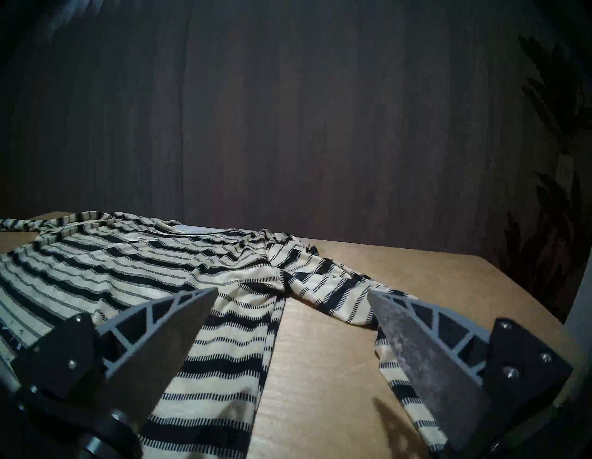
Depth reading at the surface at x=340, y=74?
~0.888 m
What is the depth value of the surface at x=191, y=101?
~1.012 m
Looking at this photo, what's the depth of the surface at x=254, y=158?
~1.049 m
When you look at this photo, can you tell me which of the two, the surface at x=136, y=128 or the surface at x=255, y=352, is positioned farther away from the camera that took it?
the surface at x=136, y=128
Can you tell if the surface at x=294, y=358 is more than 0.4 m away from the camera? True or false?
false
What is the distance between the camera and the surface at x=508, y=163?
~0.829 m
